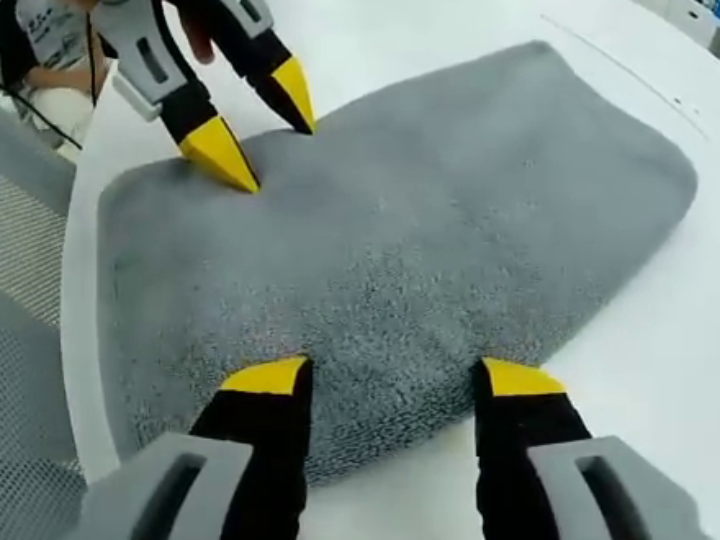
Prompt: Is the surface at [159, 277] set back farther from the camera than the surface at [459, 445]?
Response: yes

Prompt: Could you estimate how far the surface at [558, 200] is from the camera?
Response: 16.1 centimetres

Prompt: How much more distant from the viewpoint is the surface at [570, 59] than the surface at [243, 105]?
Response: 3.7 centimetres

